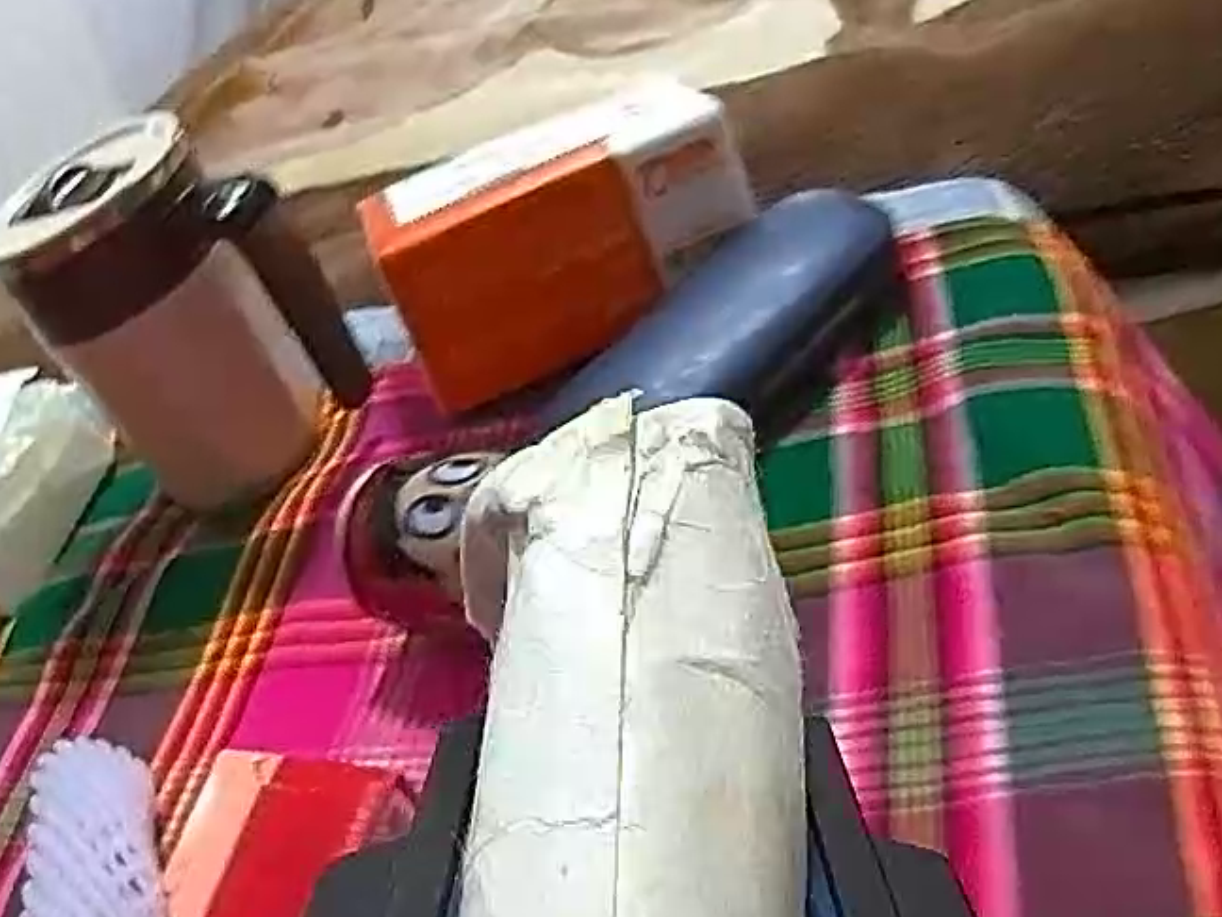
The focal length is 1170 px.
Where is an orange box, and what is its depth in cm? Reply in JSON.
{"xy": [545, 250], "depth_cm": 37.9}
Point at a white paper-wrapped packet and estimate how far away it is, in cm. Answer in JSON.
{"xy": [630, 825], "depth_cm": 8.6}
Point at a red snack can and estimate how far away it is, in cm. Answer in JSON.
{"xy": [413, 533], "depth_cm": 29.4}
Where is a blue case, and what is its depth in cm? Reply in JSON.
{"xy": [743, 344], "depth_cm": 34.5}
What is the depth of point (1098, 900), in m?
0.201
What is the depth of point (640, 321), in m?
0.370
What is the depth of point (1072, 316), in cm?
33.7
